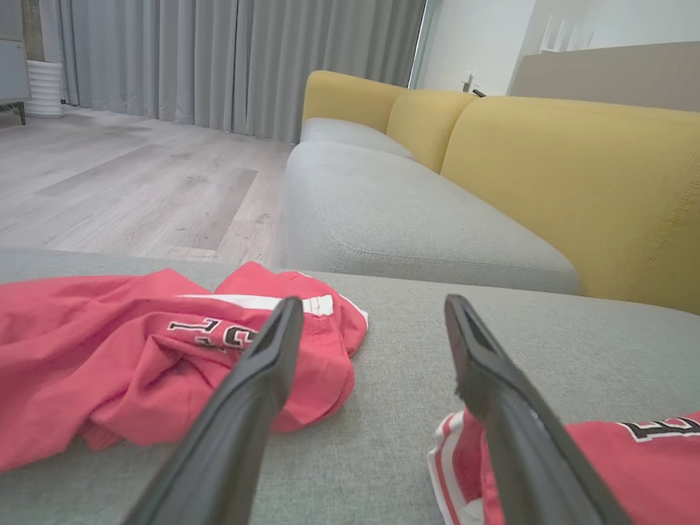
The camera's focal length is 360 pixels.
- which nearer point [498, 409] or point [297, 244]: Point [498, 409]
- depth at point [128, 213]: 136 cm
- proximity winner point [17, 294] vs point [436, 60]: Point [17, 294]
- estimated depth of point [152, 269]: 36 cm
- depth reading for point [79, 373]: 16 cm
